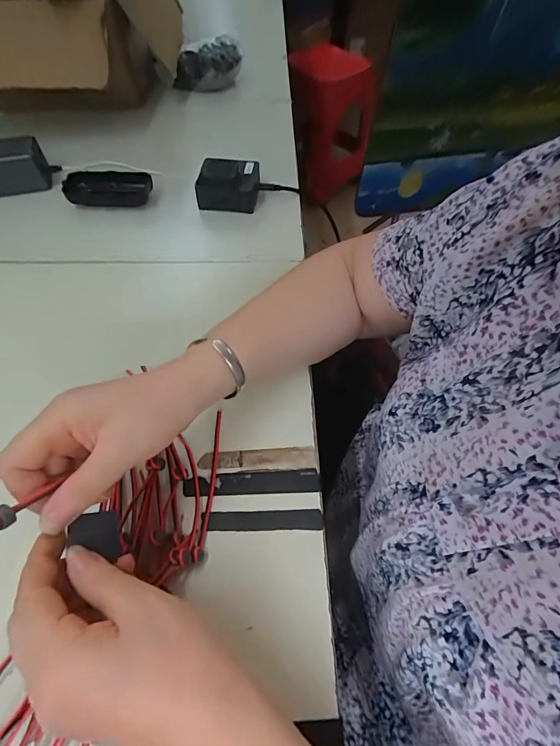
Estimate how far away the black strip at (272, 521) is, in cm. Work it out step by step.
Edge pixels: (208, 522), (322, 519)
Physical size ≈ 9.2 cm
Size in the image = √((322 - 208)² + (522 - 519)²) = 114 px
Focal length ≈ 380 px
Distance from the camera = focal length × physical size / size in the image = 380 × 9.2 / 114 = 30.7 cm
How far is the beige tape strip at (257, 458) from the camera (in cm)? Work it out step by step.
Edge pixels: (199, 459), (317, 458)
Physical size ≈ 10.4 cm
Size in the image = √((317 - 199)² + (459 - 458)²) = 118 px
Distance from the camera = focal length × physical size / size in the image = 380 × 10.4 / 118 = 33.5 cm
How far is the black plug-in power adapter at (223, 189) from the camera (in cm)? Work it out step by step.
Edge pixels: (194, 185), (260, 185)
Physical size ≈ 8.7 cm
Size in the image = 260 - 194 = 66 px
Distance from the camera = focal length × physical size / size in the image = 380 × 8.7 / 66 = 50.1 cm
